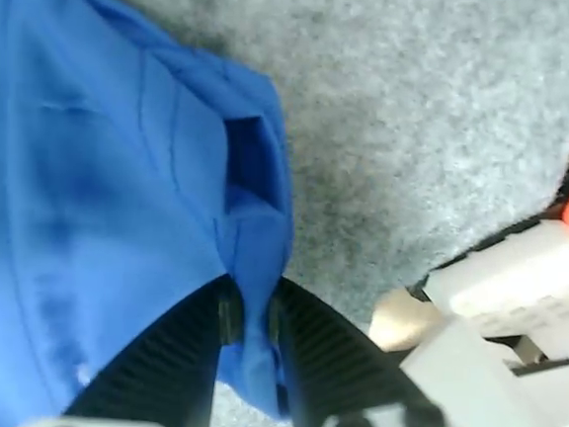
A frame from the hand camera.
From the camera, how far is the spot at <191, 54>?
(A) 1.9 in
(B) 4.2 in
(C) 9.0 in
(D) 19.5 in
B

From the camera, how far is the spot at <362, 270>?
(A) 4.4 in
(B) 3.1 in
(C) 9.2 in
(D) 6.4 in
D

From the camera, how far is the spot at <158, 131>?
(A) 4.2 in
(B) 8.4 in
A

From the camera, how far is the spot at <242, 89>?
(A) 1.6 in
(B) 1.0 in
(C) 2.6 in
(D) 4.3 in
D

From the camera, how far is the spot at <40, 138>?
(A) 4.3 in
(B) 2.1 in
A

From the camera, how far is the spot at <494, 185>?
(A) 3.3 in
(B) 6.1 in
B

